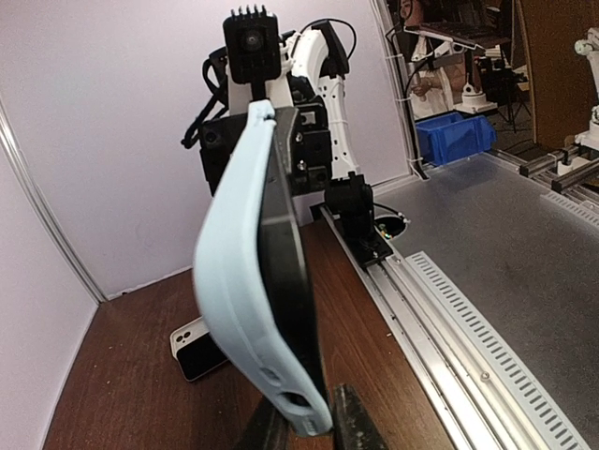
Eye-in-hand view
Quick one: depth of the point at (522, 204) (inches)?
22.4 in.
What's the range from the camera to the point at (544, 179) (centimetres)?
61.9 cm.
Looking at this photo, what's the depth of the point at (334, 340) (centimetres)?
45.7 cm.
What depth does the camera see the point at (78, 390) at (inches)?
19.3 in.
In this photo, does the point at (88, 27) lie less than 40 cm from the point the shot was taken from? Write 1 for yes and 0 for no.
0
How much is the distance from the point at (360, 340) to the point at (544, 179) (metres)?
0.609 m.
